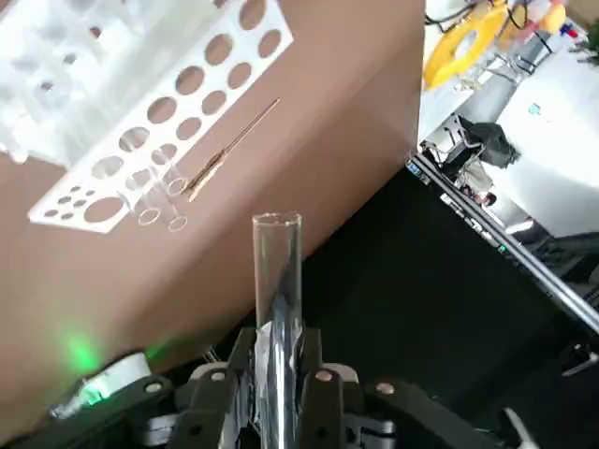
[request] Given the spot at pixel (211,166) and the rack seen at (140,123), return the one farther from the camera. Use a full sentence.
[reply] Of the two, the spot at pixel (211,166) and the rack seen at (140,123), the farther is the spot at pixel (211,166).
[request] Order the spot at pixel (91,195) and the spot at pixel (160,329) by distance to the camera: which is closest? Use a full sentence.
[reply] When the spot at pixel (91,195) and the spot at pixel (160,329) are compared by distance to the camera, the closer is the spot at pixel (91,195).
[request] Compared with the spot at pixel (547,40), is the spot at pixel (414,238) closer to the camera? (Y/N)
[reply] N
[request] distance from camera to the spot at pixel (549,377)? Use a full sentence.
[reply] The spot at pixel (549,377) has a depth from the camera of 119 centimetres.
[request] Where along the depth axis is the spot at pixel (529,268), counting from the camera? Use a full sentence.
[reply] The distance between the lens and the spot at pixel (529,268) is 121 centimetres.
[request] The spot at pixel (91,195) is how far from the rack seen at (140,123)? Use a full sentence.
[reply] A string stretched from the rack seen at (140,123) to the spot at pixel (91,195) would measure 8 centimetres.
